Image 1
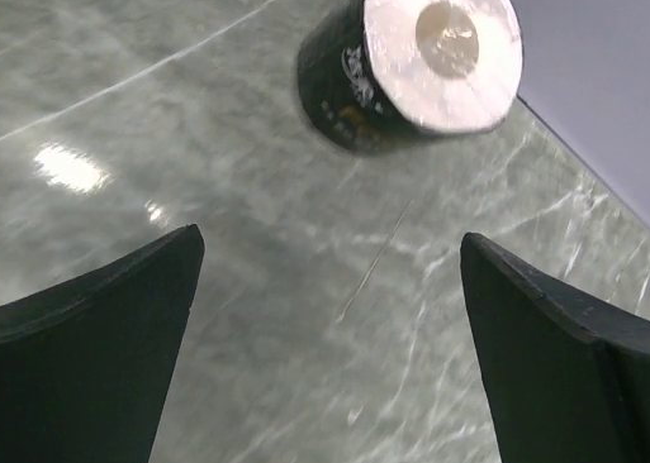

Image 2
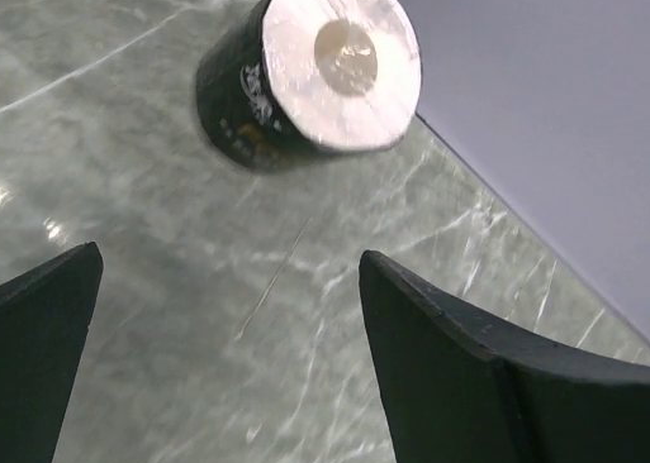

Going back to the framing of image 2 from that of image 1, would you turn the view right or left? right
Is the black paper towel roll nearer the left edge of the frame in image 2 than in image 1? yes
